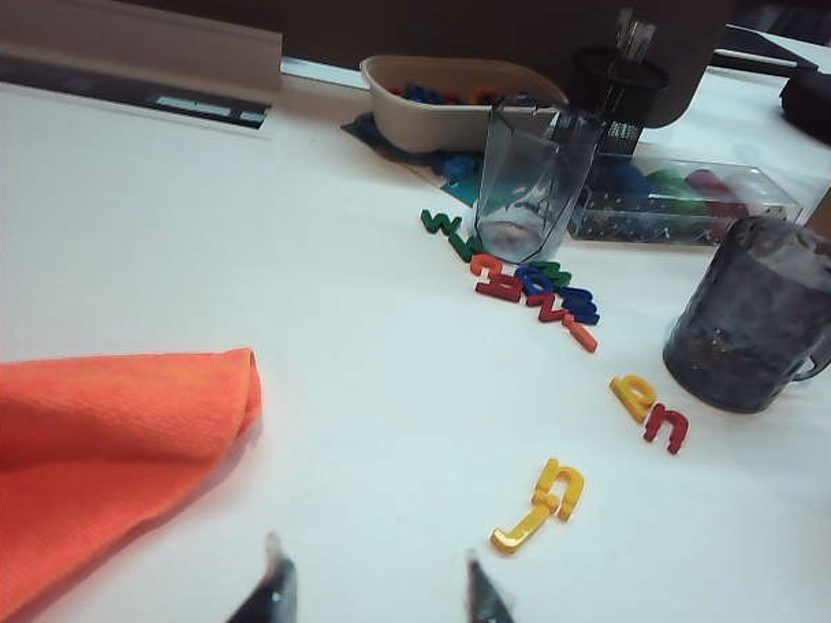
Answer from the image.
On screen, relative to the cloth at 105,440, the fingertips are lower.
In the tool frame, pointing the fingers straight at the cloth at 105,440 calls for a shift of 13 cm left and 9 cm down.
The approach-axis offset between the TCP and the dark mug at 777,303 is 23 cm.
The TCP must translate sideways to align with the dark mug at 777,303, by 19 cm right.
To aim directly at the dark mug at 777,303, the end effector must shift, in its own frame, down.
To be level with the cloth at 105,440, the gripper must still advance 12 cm.
